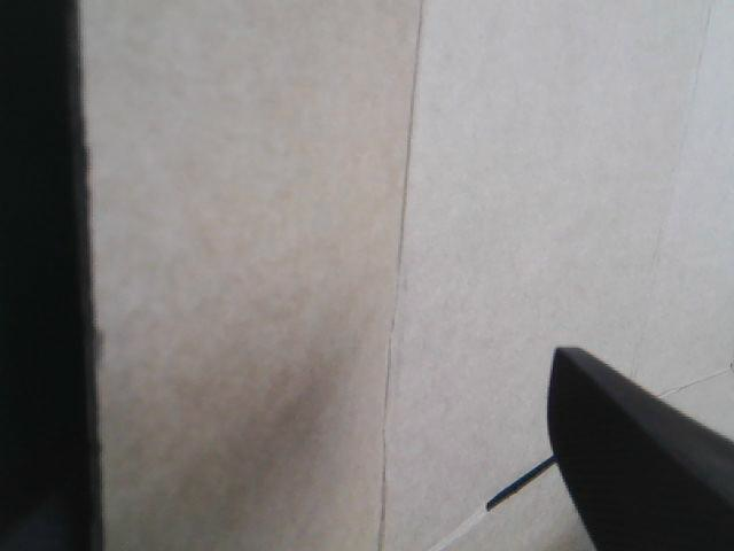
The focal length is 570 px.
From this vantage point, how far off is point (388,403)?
18.1 centimeters
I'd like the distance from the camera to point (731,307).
38.7 centimeters
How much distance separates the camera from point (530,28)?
18.1 centimeters
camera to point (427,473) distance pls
20.5 centimeters
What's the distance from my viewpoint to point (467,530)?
23.3 centimeters
